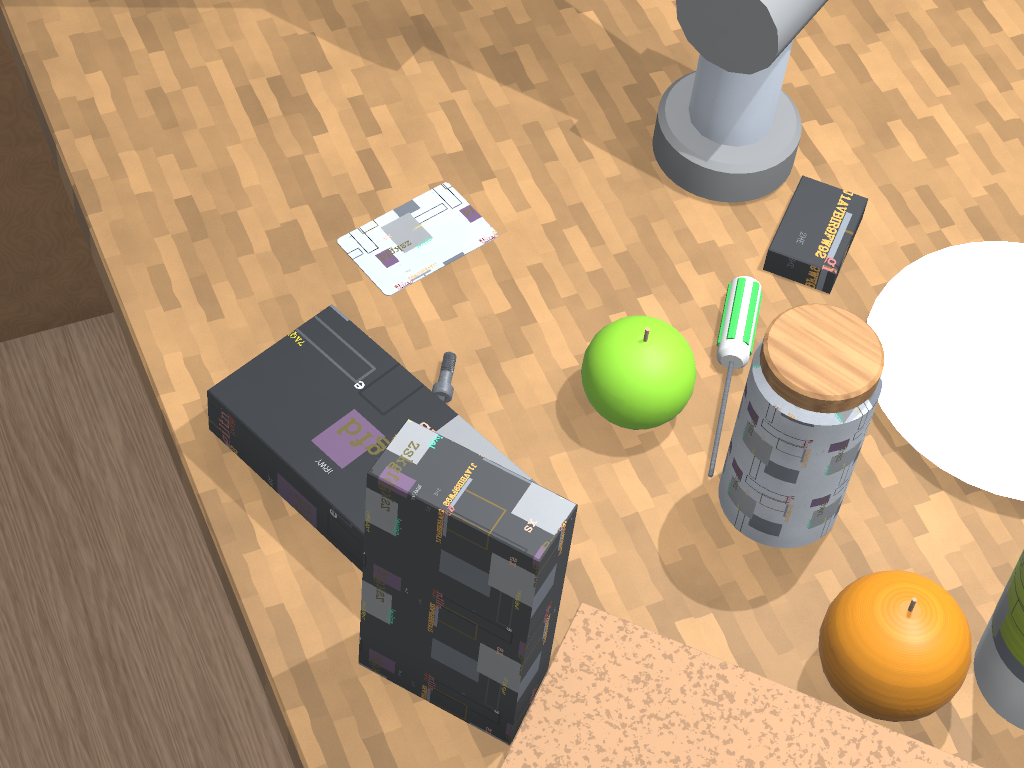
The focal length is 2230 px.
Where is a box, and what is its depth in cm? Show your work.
Position in the image: (815, 234)
Edge pixels: (782, 220), (849, 248)
Size in the image = √((849 − 782)² + (248 − 220)²) = 73 px
Physical size ≈ 4.5 cm
Distance = focal length × physical size / size in the image = 2230 × 4.5 / 73 = 137.5 cm
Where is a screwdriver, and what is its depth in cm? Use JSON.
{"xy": [736, 338], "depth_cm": 132.1}
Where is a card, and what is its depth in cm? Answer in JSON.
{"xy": [417, 238], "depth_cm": 137.3}
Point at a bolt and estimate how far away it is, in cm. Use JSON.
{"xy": [445, 378], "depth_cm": 129.9}
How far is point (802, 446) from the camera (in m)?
1.174
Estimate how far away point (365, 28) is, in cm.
147.9
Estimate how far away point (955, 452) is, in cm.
129.3
